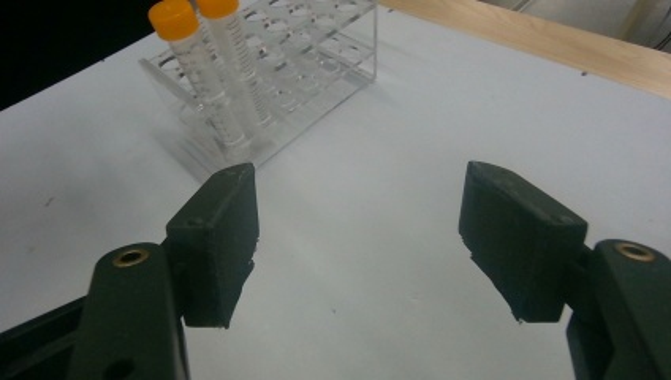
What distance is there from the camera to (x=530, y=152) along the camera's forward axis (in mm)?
245

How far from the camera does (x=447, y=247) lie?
20.9cm

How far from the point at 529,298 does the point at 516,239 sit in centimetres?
1.3

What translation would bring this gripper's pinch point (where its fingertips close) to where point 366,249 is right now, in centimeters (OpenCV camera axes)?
(1.1, 3.0, 10.1)

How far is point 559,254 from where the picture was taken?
0.072 metres

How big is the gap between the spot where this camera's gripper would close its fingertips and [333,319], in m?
0.103

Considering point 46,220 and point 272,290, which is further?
point 46,220

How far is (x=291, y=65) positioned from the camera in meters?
0.231

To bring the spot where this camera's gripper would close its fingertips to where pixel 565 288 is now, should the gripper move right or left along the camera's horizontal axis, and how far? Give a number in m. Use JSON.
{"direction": "right", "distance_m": 0.040}

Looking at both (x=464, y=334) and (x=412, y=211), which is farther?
(x=412, y=211)

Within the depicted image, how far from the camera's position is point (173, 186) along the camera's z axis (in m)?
0.258

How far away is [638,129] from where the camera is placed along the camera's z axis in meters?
0.248

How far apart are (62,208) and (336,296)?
0.217 meters

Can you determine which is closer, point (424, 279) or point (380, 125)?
point (424, 279)

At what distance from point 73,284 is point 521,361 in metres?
0.265

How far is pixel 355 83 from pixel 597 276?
266 millimetres

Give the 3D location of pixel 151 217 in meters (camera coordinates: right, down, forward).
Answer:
(-0.130, 0.020, 0.242)

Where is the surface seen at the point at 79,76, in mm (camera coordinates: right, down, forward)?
(-265, -118, 355)

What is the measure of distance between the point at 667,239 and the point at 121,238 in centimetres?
34.2

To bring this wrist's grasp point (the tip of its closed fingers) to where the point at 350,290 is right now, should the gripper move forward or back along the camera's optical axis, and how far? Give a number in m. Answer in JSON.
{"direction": "forward", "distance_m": 0.087}

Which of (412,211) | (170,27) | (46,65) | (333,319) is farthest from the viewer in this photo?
(46,65)

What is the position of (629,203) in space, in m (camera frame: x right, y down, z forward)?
(0.185, 0.009, 0.215)

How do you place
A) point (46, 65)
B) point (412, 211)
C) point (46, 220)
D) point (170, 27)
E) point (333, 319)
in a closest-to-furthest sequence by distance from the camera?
point (170, 27) → point (333, 319) → point (412, 211) → point (46, 220) → point (46, 65)

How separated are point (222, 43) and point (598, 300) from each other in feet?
0.642

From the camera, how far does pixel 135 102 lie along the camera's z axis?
0.322 meters

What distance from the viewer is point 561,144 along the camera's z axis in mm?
247

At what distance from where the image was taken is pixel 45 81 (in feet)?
1.354
